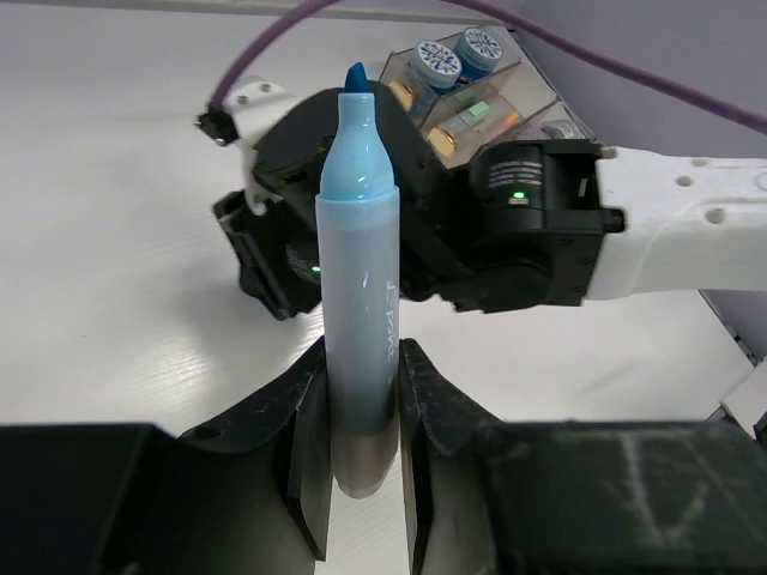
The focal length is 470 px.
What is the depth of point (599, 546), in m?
0.029
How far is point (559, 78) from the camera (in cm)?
84.6
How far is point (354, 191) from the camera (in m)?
0.093
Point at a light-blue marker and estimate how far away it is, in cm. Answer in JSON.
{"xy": [357, 200], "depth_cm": 9.4}
